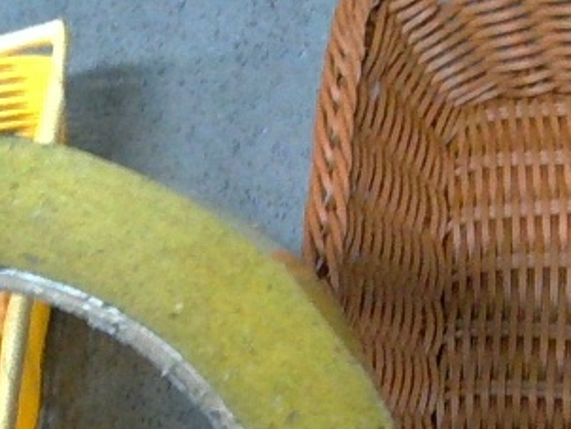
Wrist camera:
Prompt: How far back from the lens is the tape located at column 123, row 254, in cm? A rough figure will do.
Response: 8 cm

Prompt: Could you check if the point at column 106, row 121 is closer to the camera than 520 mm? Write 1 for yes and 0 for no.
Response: 1

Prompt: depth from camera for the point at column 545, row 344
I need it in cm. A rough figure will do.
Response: 25 cm

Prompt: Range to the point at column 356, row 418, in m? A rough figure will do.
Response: 0.08 m

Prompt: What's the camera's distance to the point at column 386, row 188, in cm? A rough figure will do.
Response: 27 cm

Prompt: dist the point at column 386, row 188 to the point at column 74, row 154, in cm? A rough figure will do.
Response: 19 cm

